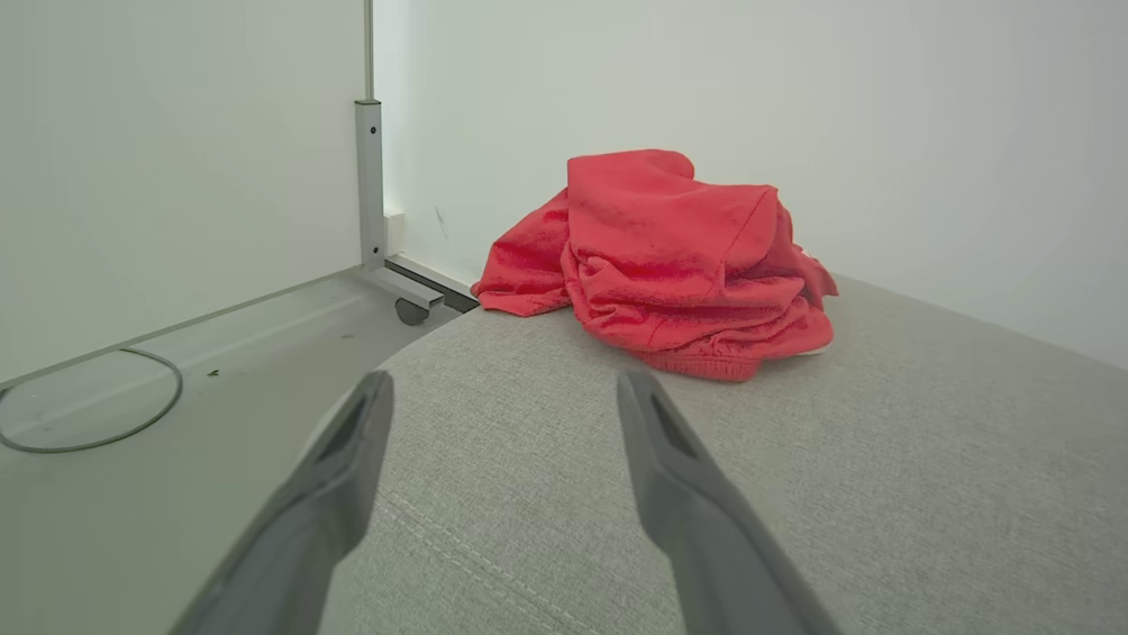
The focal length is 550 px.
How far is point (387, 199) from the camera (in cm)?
112.6
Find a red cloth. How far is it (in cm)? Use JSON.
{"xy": [655, 248], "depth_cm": 33.5}
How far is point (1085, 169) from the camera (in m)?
0.521
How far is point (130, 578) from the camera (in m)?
0.560
